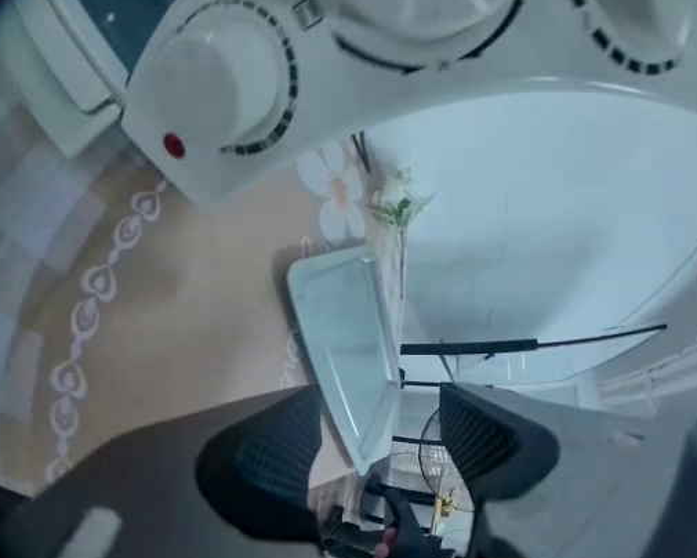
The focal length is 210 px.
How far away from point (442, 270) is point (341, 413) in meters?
0.659

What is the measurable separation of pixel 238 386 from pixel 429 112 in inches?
20.16

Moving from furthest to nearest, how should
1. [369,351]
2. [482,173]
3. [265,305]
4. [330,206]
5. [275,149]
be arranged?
[482,173] → [369,351] → [330,206] → [265,305] → [275,149]

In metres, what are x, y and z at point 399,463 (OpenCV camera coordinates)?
(0.548, 2.226, 1.942)

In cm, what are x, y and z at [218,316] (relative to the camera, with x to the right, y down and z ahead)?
(-9.1, 2.6, 13.4)

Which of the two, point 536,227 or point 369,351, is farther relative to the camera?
point 536,227

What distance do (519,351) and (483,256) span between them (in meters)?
0.337

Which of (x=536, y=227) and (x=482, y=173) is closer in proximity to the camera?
(x=482, y=173)

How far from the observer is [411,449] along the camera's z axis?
1.964 m

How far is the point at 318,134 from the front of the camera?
62 millimetres

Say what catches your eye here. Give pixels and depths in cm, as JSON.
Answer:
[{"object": "tray", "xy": [347, 341], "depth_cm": 27.3}]

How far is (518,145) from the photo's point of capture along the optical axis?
1.030ft

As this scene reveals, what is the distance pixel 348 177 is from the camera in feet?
1.052

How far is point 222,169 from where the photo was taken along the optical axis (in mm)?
79

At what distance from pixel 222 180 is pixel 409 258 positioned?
0.699 metres

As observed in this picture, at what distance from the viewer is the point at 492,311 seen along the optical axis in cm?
90.6

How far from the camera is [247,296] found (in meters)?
0.157

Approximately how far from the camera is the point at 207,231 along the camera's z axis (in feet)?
0.432
